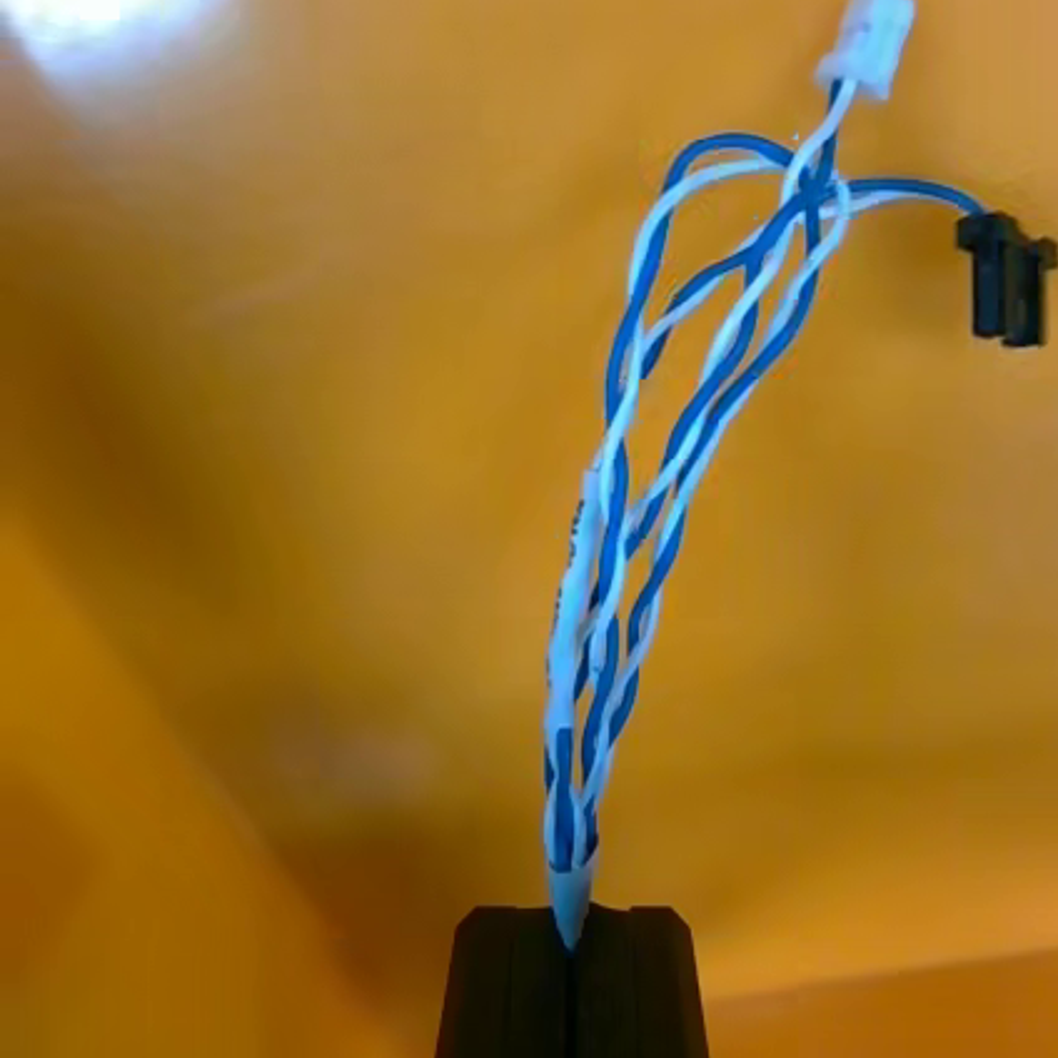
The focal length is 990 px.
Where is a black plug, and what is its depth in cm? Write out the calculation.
Position in the image: (1011, 275)
Opposite edges: (1006, 215), (1006, 345)
Apparent span = 345 - 215 = 130 px
True span ≈ 1.3 cm
Distance = focal length × true span / apparent span = 990 × 1.3 / 130 = 9.9 cm
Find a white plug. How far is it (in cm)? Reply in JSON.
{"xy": [869, 38], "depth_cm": 8.7}
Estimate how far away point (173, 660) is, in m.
0.136
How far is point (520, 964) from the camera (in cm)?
9.5
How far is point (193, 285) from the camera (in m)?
0.110
